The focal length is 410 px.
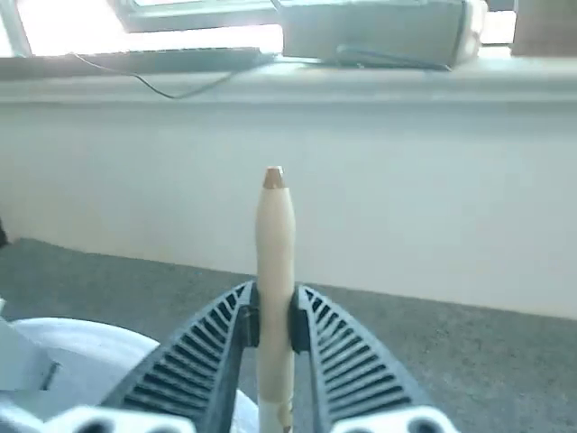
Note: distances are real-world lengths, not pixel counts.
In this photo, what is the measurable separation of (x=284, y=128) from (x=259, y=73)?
68 millimetres

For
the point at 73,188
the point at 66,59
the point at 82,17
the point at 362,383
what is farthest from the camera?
the point at 82,17

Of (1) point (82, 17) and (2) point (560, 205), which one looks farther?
(1) point (82, 17)

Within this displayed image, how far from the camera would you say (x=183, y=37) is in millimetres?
849

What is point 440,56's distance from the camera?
1.152ft

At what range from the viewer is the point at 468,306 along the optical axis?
503 mm

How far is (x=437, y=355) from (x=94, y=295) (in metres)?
0.451

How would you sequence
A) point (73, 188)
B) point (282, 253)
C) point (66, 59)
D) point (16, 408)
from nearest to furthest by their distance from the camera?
point (282, 253) → point (16, 408) → point (66, 59) → point (73, 188)

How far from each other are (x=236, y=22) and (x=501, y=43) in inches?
21.22

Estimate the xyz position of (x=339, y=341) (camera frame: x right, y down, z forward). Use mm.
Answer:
(10, 32, 105)

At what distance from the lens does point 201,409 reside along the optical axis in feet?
0.268

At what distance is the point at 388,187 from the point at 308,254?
0.146 m

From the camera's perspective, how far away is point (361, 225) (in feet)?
1.624

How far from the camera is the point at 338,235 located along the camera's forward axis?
1.678 ft

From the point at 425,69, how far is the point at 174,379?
1.151 ft

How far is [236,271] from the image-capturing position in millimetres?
596

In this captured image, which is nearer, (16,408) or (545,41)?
(16,408)

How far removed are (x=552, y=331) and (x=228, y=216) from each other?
0.413 meters

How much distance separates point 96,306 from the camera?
1.777 ft

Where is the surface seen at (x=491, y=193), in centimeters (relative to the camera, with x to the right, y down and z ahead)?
(20.1, -2.5, 42.6)

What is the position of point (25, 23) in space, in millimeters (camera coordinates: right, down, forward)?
(-464, -328, 683)

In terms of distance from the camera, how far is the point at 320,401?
0.084 metres

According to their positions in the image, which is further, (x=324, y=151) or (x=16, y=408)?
(x=324, y=151)
